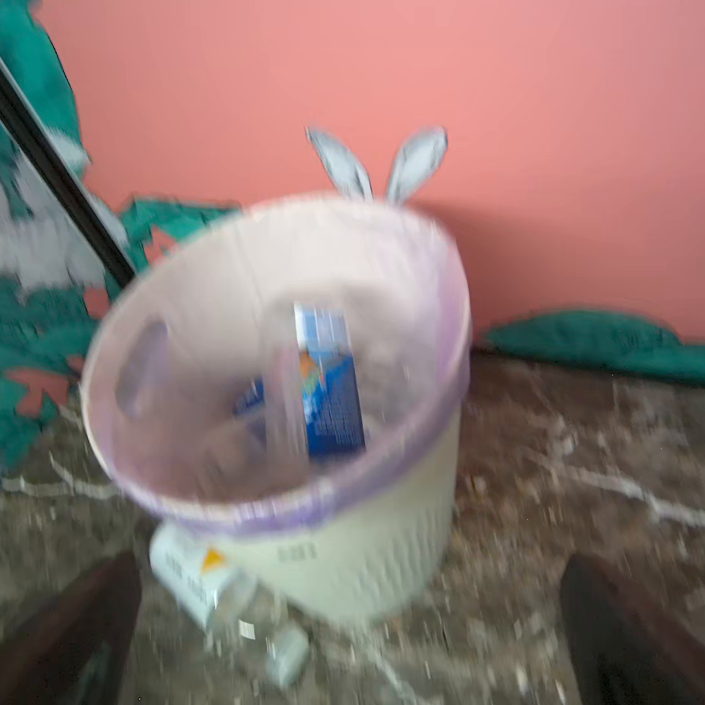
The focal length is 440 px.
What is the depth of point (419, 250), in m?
0.339
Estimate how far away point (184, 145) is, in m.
0.600
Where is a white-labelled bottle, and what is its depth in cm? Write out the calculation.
Pixel: (231, 605)
Edge pixels: (151, 541), (302, 668)
Apparent size = √((302 − 151)² + (668 − 541)²) = 197 px
Real size ≈ 19.3 cm
Depth = focal length × real size / apparent size = 440 × 19.3 / 197 = 43.1 cm
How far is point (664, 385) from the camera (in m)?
0.525
